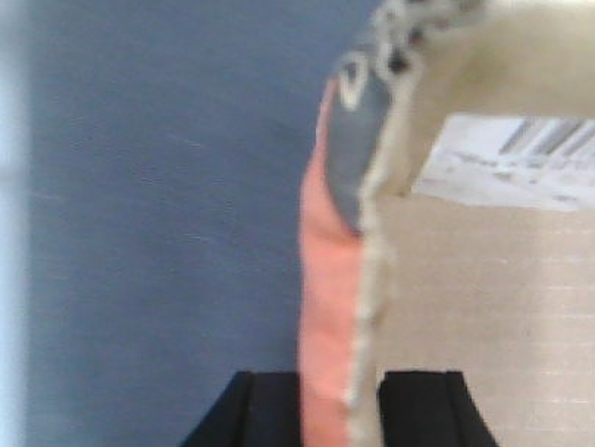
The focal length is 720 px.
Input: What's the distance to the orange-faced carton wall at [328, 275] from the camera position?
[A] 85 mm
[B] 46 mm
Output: A
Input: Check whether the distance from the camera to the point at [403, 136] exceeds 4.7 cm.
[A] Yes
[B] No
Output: A
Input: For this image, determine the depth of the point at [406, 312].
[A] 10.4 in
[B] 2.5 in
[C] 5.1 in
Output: A
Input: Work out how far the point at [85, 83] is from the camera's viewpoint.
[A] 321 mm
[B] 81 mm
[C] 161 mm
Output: A
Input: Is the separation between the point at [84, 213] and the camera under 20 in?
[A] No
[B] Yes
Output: B
